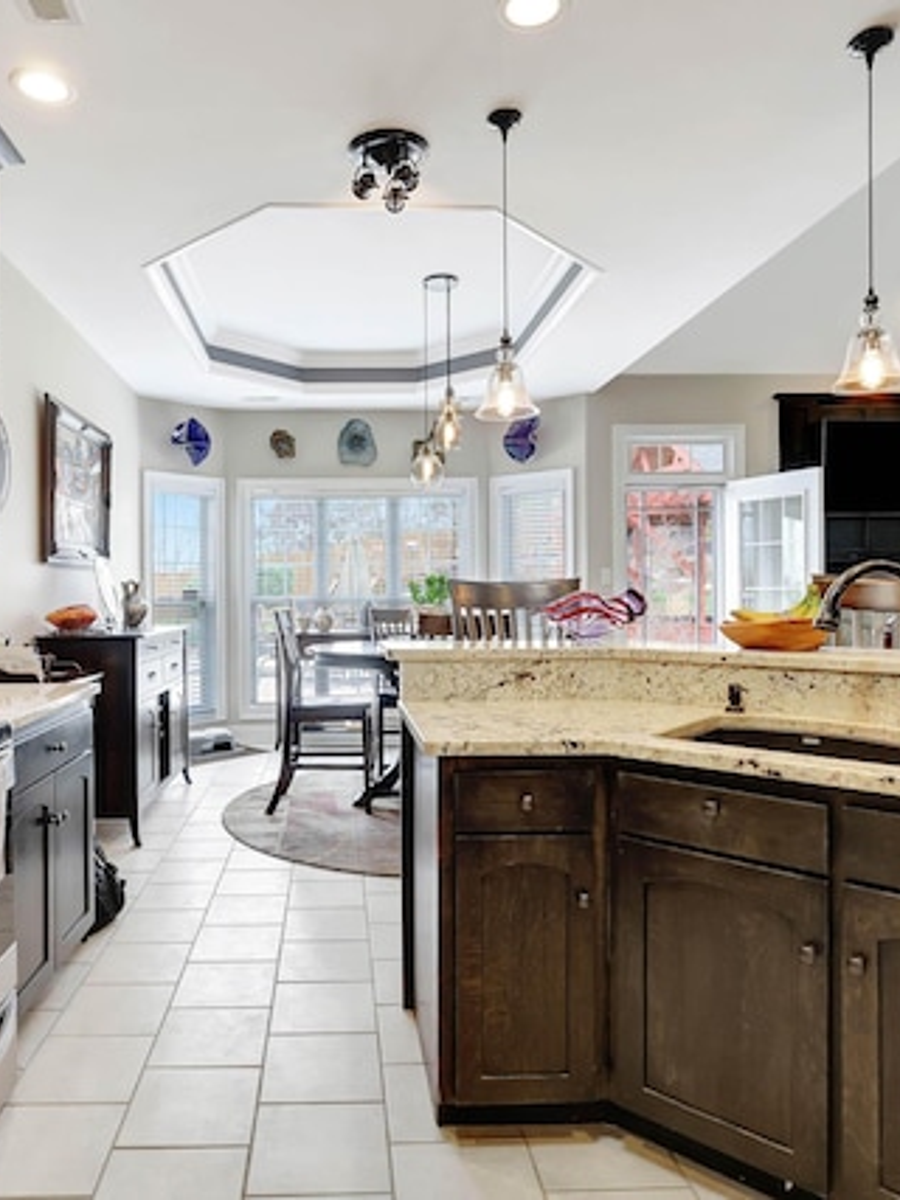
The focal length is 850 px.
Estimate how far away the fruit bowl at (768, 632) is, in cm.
222.1
